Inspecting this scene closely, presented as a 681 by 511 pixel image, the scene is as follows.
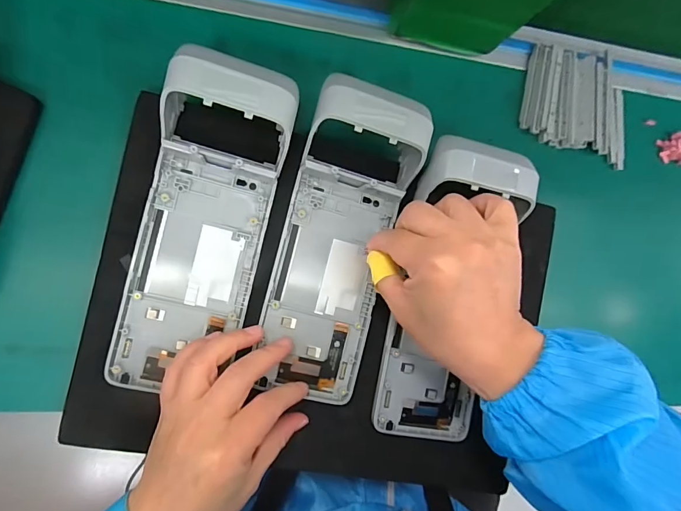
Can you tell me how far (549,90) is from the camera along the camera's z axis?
1.212ft

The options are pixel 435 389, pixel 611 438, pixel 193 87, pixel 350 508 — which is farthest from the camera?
pixel 435 389

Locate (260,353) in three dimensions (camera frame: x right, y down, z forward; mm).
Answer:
(-53, 65, 261)

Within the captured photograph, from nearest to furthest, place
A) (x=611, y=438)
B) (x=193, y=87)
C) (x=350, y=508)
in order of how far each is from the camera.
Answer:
1. (x=611, y=438)
2. (x=193, y=87)
3. (x=350, y=508)

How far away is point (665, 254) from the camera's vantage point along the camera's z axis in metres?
0.728

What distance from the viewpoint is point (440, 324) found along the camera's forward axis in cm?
23.5

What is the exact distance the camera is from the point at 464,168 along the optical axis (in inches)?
11.26

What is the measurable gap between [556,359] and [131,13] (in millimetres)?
365

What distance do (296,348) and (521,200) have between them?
197 millimetres

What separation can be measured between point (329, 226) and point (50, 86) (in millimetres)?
215

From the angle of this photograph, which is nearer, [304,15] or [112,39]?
[112,39]

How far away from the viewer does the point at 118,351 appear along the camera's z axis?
0.260 metres

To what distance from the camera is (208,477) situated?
0.712ft

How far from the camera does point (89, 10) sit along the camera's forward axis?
0.952 feet

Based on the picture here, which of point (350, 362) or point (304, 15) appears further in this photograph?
point (304, 15)

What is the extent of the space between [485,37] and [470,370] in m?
0.262

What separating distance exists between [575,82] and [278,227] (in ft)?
0.972

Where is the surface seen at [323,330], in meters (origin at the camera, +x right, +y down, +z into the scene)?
(-0.013, 0.056, 0.296)

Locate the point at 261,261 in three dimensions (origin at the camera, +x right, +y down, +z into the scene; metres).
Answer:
(-0.057, 0.004, 0.287)

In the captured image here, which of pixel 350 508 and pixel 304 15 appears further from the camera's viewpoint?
pixel 304 15

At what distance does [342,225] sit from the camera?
0.303 meters

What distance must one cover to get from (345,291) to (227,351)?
9.8cm

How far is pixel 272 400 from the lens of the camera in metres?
0.252
